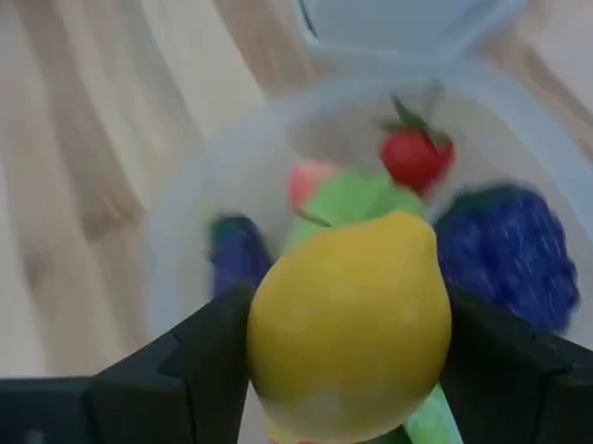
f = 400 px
The z-distance from the camera to the spot at [518, 334] is 70 mm.
The camera depth at the spot at [502, 402] is 69 mm.
The spot at [416, 417] appears at a camera distance of 130 mm.
The range from the camera to the spot at [201, 48] is 253 mm.
Measured in 3D, the distance from the spot at [201, 48] to the spot at [54, 65] is 112 mm.
Measured from the camera, the closer of the spot at [58, 56] and the spot at [111, 247] is the spot at [111, 247].
Looking through the camera, the spot at [54, 65] is about 279 mm away.
